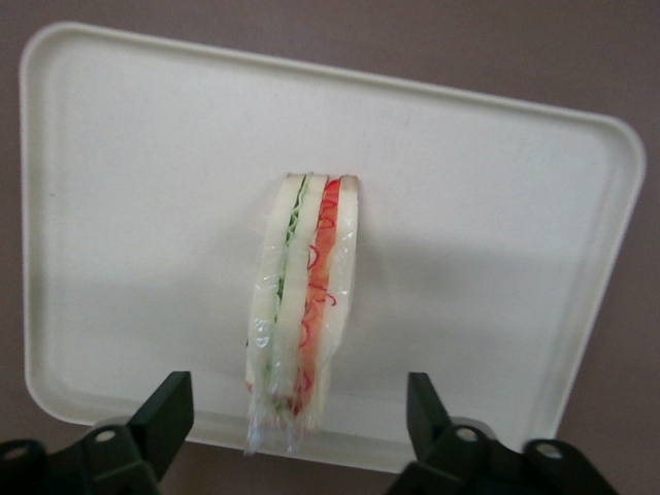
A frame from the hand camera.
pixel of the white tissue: not in view
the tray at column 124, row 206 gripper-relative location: left by 12.4 centimetres; up by 6.5 centimetres; forward by 11.0 centimetres
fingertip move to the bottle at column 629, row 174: can't see any bottle
